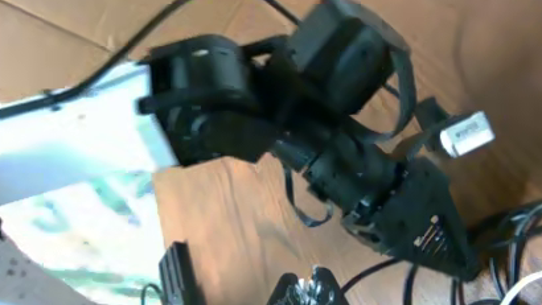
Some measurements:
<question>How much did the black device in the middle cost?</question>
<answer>The photo can't tell.</answer>
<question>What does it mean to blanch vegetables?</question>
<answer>Boil them briefly, then chill in ice water.</answer>
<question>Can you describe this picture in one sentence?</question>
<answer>A blurry close-up shows a black mechanical device with cables and a small white label over a brown surface, with a pale, partly green-patterned item on the left.</answer>
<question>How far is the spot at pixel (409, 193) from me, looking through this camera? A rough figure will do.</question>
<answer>28 centimeters.</answer>
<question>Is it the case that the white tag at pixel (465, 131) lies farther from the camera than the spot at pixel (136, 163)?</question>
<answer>Yes.</answer>
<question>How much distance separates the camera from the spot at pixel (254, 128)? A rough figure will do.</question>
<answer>27 centimeters.</answer>
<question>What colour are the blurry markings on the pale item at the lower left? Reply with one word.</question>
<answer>Green</answer>
